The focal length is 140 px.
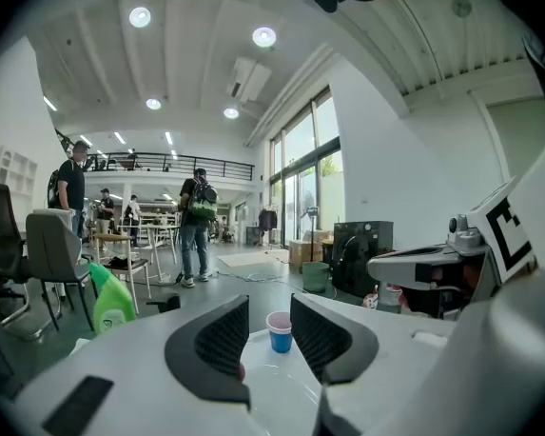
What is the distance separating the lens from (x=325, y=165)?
3228 millimetres

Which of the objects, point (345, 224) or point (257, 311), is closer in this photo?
point (257, 311)

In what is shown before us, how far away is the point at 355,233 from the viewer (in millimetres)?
1460

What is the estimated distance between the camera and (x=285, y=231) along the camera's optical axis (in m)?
4.660

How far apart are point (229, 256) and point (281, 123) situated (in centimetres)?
471.7

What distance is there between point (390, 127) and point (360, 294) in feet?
7.751

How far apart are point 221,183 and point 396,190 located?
18.687 ft

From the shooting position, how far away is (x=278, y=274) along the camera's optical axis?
2207 mm

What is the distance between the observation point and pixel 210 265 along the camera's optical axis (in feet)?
8.373

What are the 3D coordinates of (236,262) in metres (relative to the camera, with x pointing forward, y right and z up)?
(2.868, -0.755, -0.925)

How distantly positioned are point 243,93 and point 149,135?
13.681ft

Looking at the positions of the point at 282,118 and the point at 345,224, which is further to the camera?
the point at 282,118

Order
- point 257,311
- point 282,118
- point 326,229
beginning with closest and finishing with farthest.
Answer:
point 257,311 < point 326,229 < point 282,118

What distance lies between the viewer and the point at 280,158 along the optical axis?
16.790 ft

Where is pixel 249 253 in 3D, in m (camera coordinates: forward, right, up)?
(3.760, -0.615, -0.962)

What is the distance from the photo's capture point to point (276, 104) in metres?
3.945

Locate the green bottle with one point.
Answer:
[112, 300]

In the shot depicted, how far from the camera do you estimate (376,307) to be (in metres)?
0.976

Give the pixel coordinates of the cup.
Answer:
[280, 331]
